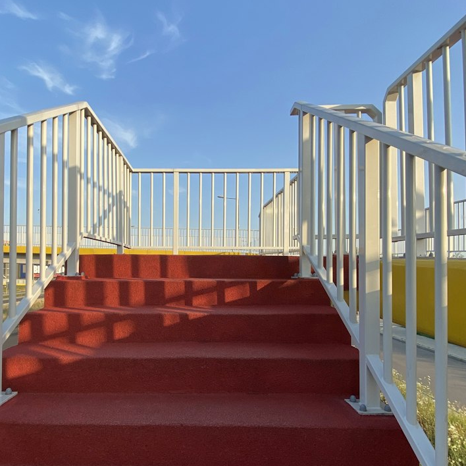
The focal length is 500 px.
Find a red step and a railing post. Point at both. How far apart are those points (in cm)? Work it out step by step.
Red step: pixel (178, 432), depth: about 181.0 cm
Railing post: pixel (368, 268), depth: about 195.6 cm
Offset across the image: about 94.2 cm
Depth offset = 195.6 - 181.0 = 14.6 cm
Straight-line distance = sqrt(offset across the image^2 + depth offset^2) = sqrt(94.2^2 + 14.6^2) = 95.3 cm
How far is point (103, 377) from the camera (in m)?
2.15
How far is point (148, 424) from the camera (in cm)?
181.2
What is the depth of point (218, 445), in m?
1.80
